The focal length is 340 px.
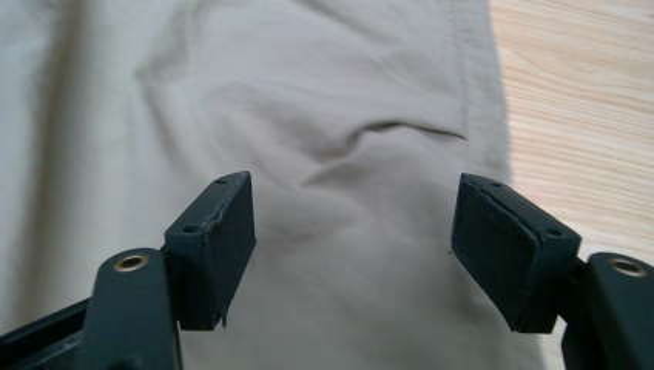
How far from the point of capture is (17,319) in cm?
10.9

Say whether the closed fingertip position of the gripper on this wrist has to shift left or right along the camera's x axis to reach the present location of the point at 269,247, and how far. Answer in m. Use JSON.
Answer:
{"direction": "left", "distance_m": 0.030}

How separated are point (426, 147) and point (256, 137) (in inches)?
2.95

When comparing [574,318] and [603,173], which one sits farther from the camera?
[603,173]

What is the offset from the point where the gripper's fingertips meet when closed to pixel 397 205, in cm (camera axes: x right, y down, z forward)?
(1.9, 0.2, 2.0)

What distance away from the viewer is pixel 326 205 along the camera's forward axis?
5.21 inches

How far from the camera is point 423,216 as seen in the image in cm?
13.0

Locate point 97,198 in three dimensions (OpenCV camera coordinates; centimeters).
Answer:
(-9.1, 0.5, 13.3)

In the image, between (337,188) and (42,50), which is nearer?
(337,188)

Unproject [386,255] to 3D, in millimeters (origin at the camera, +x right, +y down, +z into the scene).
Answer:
(22, 26, 122)

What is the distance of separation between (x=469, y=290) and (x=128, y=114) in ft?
0.53

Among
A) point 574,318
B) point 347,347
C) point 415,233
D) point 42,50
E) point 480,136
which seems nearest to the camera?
point 574,318

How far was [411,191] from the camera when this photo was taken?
0.445ft

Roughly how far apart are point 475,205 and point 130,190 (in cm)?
12.8

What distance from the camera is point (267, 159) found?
0.470ft

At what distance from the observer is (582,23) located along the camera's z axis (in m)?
0.19

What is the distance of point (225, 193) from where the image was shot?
0.09 meters

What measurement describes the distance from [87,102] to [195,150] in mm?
62

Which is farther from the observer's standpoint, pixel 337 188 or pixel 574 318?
pixel 337 188

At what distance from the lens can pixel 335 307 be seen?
0.11 m

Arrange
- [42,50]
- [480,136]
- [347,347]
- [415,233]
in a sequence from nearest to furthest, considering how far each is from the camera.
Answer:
[347,347] < [415,233] < [480,136] < [42,50]

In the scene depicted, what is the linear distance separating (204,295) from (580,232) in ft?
0.45

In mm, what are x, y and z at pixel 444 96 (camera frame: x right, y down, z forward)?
(58, -43, 163)

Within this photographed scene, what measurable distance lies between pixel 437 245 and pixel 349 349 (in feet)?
0.16

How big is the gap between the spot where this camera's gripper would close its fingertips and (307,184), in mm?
31

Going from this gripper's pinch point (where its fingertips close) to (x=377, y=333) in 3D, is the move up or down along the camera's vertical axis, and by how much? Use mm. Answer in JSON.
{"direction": "down", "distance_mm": 42}

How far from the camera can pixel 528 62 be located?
0.18 metres
